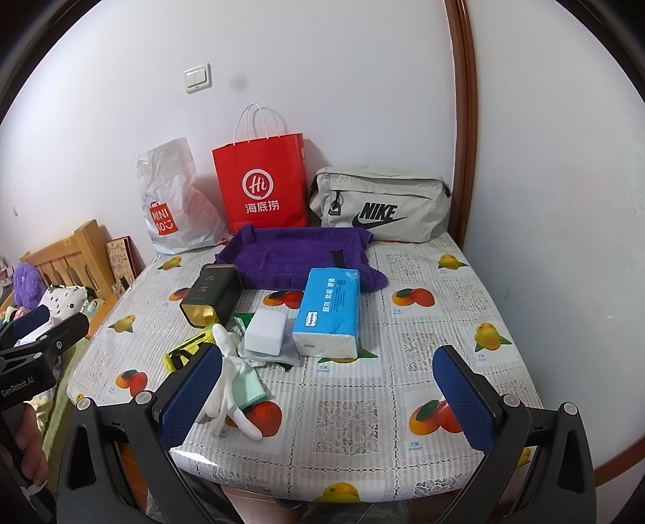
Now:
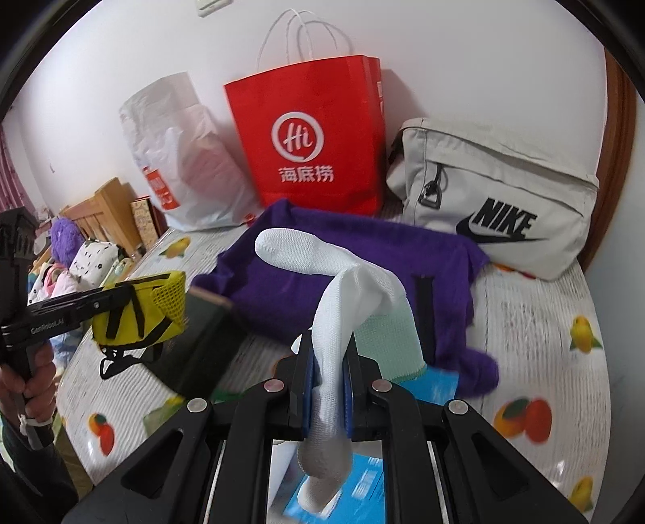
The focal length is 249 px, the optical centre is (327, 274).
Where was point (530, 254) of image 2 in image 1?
[399, 228]
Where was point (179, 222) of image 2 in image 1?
[170, 247]
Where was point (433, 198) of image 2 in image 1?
[336, 209]
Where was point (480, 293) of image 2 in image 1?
[371, 252]
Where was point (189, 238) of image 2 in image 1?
[179, 257]
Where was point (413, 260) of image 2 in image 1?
[329, 245]
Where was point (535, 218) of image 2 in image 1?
[396, 207]
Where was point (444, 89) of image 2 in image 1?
[340, 147]
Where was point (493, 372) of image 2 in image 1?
[383, 278]
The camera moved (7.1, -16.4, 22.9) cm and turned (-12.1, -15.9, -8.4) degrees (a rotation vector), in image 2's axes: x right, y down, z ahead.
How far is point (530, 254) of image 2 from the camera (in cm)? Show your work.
Match in image 1: (399, 228)
Lens distortion: too large to triangulate
Depth: about 26.5 cm
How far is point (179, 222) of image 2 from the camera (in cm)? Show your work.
Match in image 1: (170, 247)
Lens distortion: too large to triangulate
Depth: about 45.1 cm
